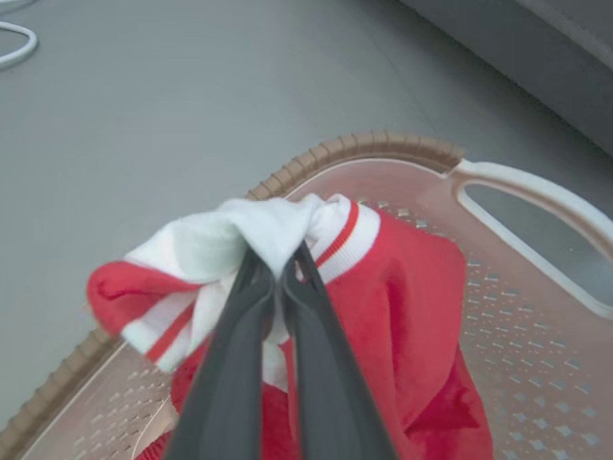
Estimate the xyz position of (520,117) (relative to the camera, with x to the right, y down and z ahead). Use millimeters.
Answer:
(249, -132, 384)

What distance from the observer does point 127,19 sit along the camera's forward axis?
1.178ft

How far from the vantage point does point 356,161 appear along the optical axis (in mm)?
166

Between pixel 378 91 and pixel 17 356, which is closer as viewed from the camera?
pixel 17 356

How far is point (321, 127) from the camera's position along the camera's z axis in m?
0.351

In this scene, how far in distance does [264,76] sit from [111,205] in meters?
0.214

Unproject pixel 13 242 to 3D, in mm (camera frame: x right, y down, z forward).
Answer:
(-269, 11, 278)

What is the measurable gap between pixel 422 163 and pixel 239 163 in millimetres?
208

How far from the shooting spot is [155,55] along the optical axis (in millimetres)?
351

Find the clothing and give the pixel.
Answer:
[394,308]

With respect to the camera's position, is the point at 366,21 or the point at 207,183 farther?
the point at 366,21

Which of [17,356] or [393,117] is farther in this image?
[393,117]

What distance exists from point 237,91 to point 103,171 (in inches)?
6.40

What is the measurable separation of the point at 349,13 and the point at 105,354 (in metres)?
0.446

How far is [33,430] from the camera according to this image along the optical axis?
11.8 centimetres

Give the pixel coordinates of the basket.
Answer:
(560, 207)

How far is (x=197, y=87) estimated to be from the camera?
346 mm

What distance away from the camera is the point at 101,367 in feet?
0.430

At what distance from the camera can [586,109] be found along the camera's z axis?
0.936ft
